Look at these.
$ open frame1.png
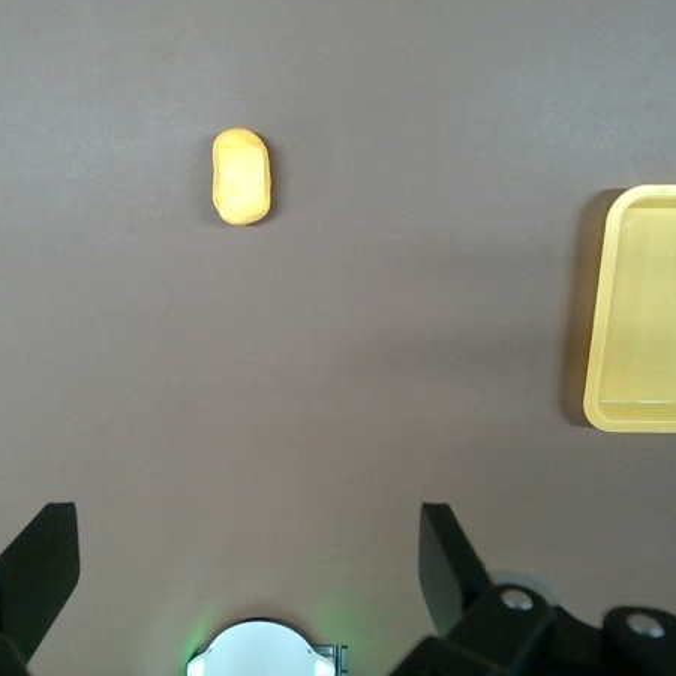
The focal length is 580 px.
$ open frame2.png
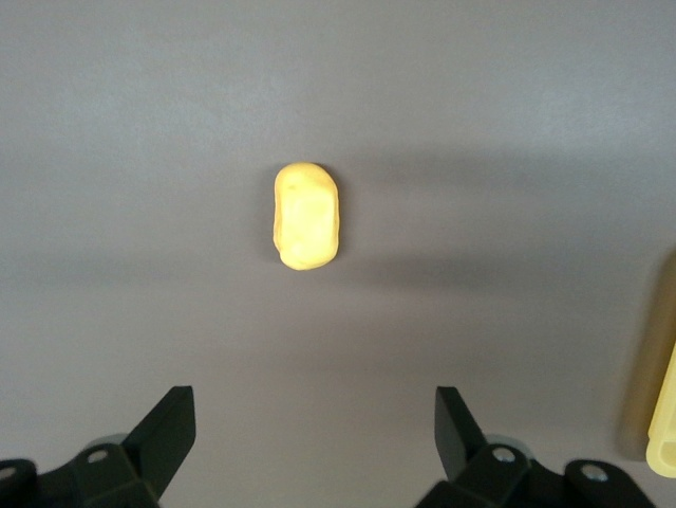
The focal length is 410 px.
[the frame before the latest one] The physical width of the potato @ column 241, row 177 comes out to 0.058 metres.
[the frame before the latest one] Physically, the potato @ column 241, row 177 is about 0.091 metres in length.
